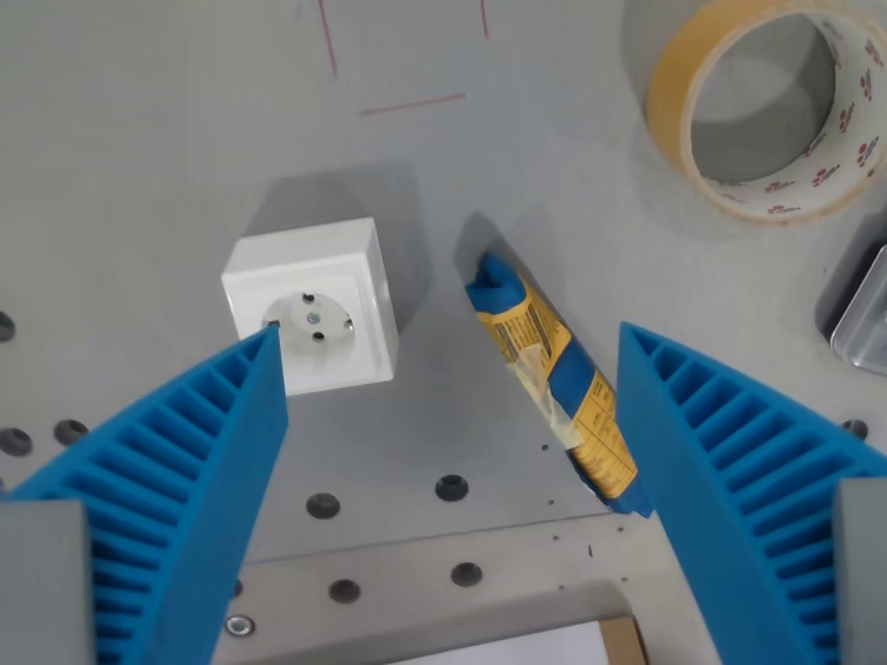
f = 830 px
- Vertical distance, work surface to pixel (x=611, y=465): 35 mm
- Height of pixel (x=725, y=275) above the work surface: 0 mm
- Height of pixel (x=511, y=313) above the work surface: 35 mm
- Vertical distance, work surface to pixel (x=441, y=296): 0 mm
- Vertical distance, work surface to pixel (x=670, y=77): 22 mm
